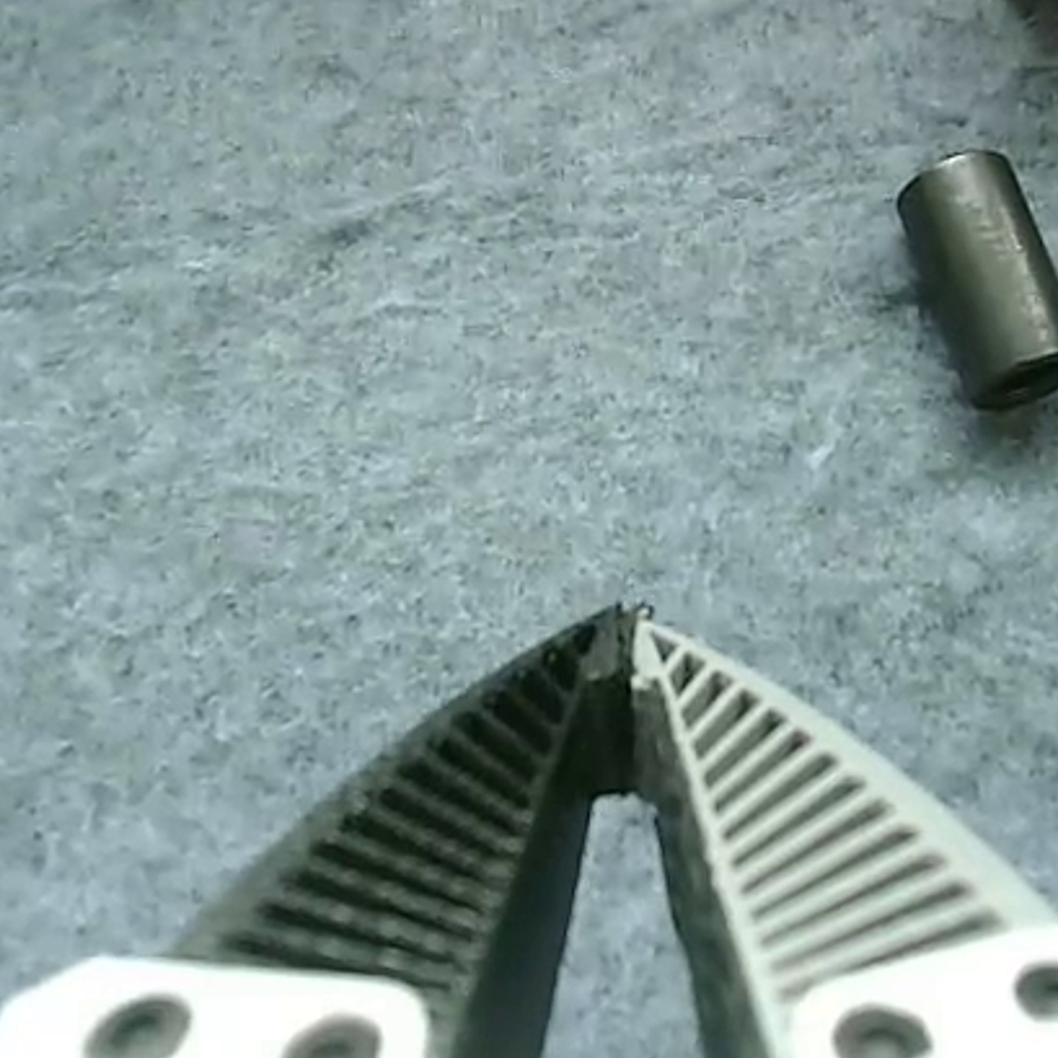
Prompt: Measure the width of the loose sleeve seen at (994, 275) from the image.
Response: Around 1.8cm.

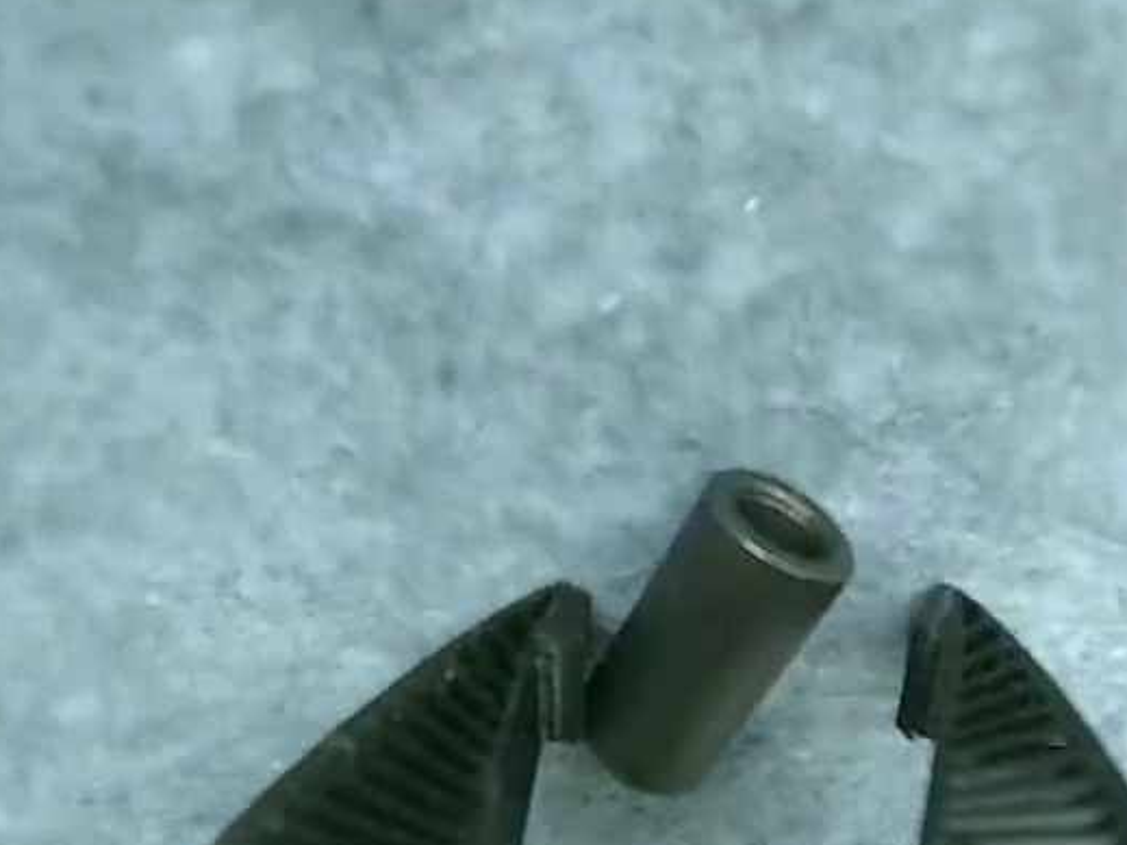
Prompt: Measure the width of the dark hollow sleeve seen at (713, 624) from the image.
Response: Around 1.7cm.

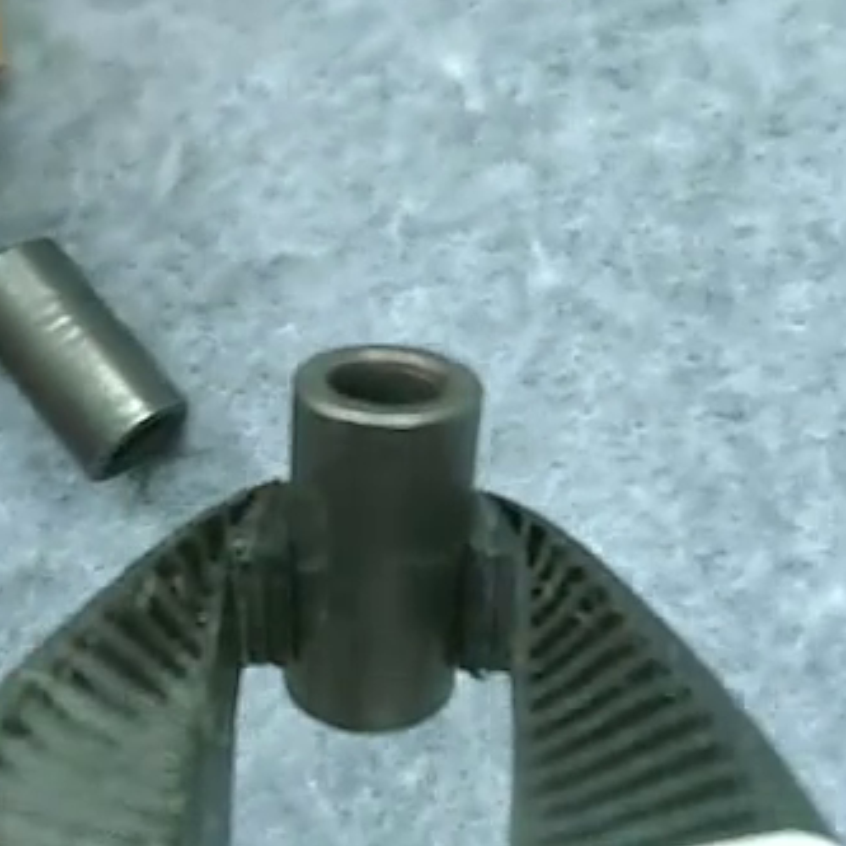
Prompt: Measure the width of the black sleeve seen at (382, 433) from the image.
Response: Around 1.7cm.

